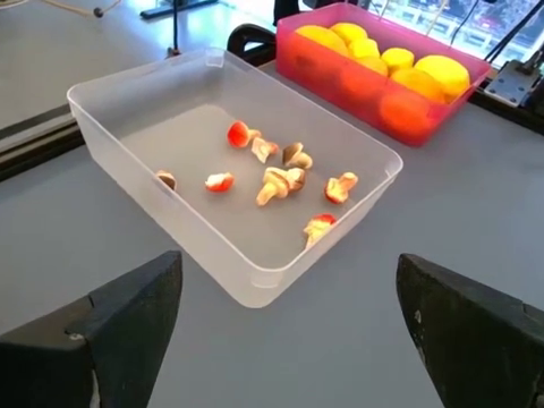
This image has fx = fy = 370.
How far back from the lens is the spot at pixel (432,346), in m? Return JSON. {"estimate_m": 0.086}
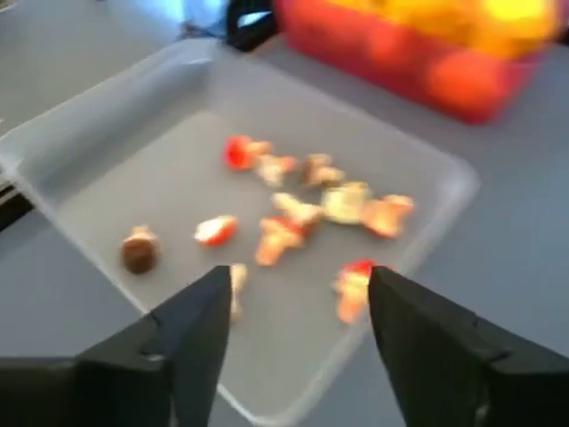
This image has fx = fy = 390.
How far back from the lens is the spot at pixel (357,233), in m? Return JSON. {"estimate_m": 0.280}
